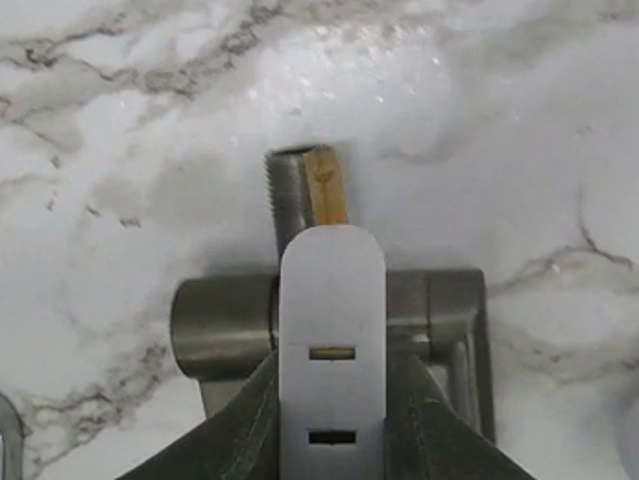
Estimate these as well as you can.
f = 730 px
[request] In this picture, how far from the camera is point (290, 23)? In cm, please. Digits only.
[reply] 20.2
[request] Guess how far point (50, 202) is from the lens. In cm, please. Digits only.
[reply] 23.1
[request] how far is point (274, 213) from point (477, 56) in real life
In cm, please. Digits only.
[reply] 6.9
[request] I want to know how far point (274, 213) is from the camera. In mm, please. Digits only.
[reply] 196
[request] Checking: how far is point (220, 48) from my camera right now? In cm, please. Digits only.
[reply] 20.7
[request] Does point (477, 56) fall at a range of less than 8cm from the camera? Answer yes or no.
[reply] No.
